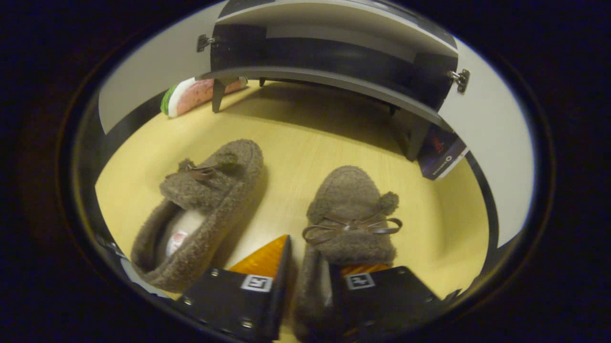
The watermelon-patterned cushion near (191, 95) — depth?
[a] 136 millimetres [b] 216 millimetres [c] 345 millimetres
c
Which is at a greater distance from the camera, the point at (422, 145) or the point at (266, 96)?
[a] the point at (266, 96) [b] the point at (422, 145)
a
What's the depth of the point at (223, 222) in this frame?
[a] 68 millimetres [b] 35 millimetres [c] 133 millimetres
c
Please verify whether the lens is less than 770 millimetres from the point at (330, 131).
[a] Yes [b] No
a
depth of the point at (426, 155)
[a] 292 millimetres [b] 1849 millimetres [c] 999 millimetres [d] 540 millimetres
a
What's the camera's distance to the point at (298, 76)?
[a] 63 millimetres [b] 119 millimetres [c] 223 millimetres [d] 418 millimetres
c
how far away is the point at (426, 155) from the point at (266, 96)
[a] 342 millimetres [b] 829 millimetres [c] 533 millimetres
c
